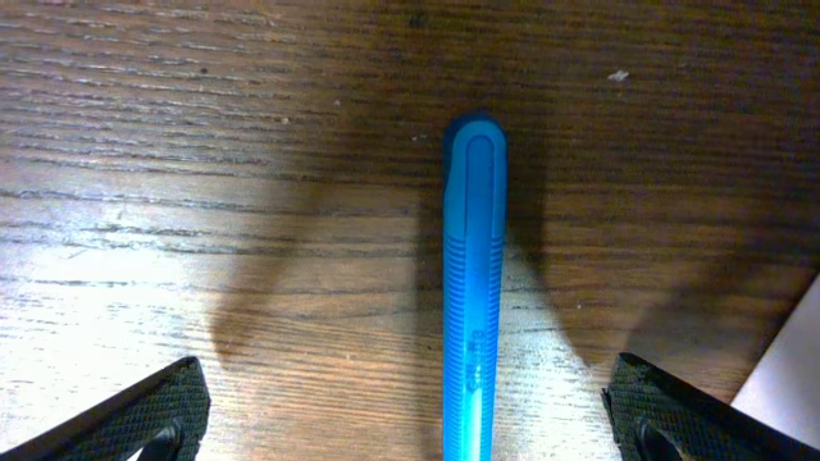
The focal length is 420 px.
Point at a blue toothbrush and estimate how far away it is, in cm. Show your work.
Location: (474, 138)
Edges: (443, 286), (500, 286)
Apparent size = 500 - 443 = 57 px
Physical size: about 1.0 cm
Depth = focal length * physical size / apparent size = 420 * 1.0 / 57 = 7.4 cm
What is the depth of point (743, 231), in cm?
8.5
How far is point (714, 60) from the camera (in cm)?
7.1
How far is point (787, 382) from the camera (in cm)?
9.2
